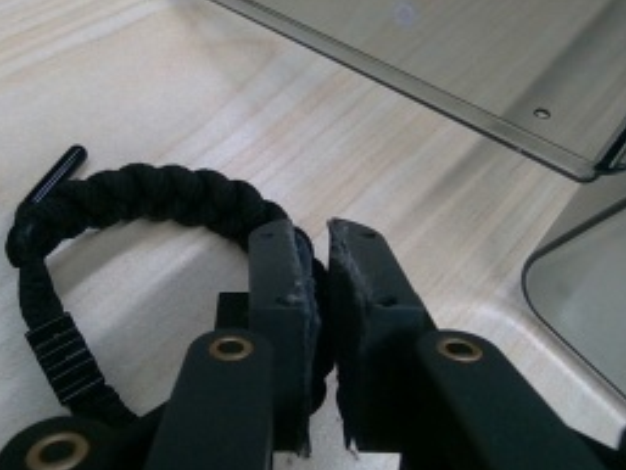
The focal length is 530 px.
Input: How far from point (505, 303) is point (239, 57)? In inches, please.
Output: Roughly 3.7 inches in a straight line.
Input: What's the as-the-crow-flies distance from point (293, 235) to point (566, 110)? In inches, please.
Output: I get 4.7 inches.
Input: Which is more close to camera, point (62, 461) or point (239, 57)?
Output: Point (62, 461), by the look of it.
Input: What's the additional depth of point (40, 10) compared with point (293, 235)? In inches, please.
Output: The gap is 1.4 inches.
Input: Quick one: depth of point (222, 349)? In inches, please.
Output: It's 2.7 inches away.
